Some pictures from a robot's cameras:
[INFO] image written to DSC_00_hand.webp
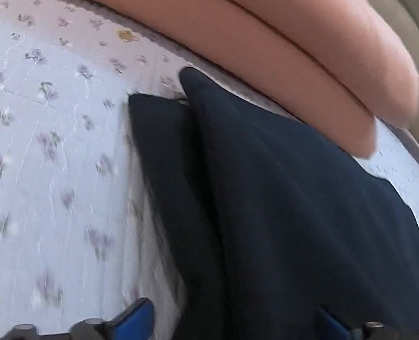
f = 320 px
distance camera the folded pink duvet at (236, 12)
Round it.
13 inches
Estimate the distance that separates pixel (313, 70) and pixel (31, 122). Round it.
13 inches
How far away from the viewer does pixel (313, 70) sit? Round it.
15 inches
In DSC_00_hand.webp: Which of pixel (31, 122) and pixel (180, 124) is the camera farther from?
pixel (180, 124)
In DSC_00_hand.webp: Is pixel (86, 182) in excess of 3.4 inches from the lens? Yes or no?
yes
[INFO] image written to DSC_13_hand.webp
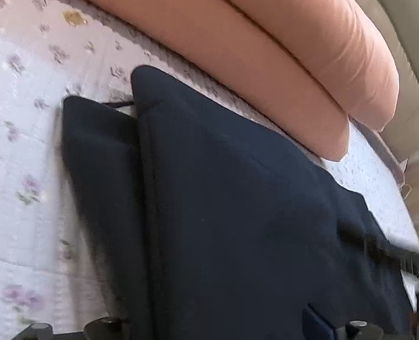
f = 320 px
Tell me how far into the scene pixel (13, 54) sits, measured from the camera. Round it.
6 inches
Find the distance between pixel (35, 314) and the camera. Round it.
4 inches
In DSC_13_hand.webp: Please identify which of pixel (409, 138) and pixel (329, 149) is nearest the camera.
pixel (329, 149)
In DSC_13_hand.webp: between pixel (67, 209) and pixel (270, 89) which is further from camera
pixel (270, 89)
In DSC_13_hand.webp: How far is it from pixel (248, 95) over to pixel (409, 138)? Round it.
54 inches
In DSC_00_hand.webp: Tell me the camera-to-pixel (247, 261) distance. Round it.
6 inches
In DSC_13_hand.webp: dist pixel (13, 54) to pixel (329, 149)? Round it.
18 inches
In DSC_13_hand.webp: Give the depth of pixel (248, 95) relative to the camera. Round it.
15 inches
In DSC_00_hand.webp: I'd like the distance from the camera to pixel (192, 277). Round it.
6 inches
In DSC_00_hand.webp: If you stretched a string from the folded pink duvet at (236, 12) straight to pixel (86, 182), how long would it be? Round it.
10 inches
